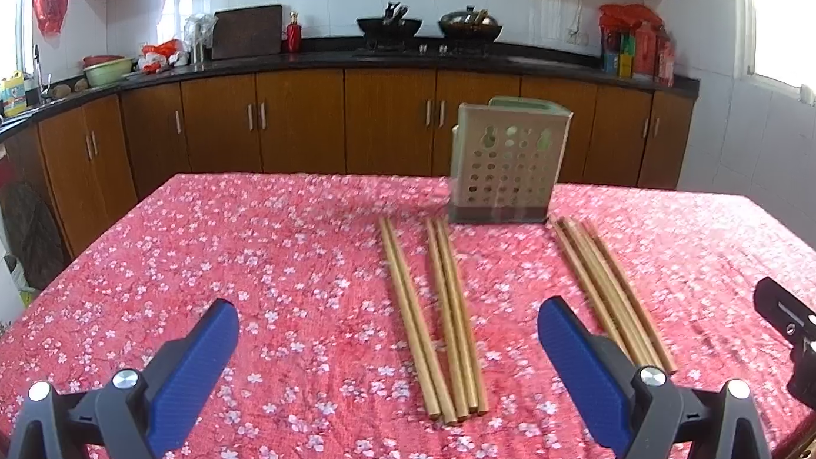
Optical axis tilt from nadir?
60°
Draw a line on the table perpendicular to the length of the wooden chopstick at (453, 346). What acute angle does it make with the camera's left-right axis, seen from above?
4°
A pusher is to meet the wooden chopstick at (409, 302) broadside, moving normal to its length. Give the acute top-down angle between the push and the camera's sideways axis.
13°
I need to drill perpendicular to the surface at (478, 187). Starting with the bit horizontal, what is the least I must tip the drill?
1°
